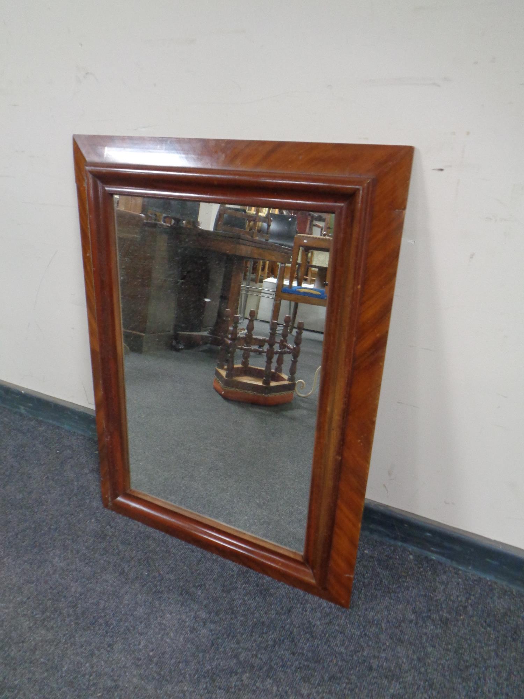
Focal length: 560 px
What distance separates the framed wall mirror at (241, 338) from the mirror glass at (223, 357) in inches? 2.4
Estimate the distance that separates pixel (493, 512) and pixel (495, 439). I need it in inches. 6.3
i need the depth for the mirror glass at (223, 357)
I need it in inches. 46.9
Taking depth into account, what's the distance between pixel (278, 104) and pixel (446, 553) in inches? 38.3
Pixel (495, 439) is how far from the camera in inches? 42.9
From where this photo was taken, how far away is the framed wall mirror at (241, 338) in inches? 46.0
